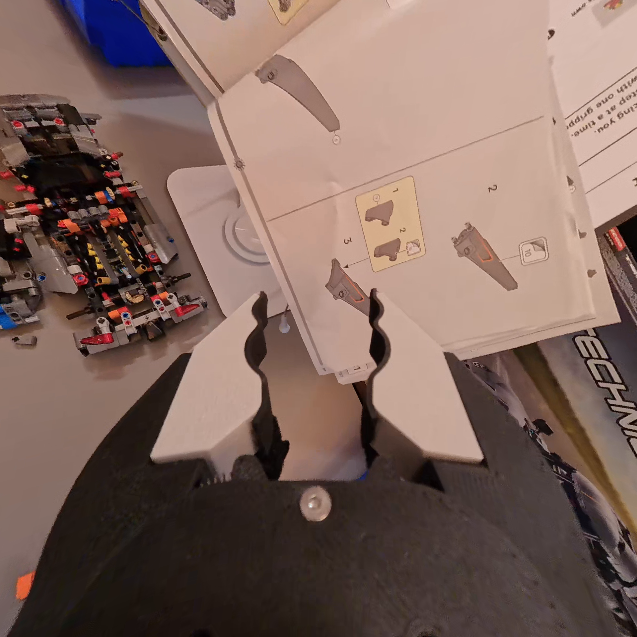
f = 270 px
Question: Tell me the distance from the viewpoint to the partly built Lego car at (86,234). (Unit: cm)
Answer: 27.2cm.

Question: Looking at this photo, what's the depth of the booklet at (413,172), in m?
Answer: 0.168m.

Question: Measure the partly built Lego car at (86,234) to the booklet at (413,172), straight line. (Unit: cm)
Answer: 31.4cm.

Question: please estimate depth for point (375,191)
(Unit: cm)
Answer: 17.1cm.

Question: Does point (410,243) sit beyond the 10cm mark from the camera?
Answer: Yes.

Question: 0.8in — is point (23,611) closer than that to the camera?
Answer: No.

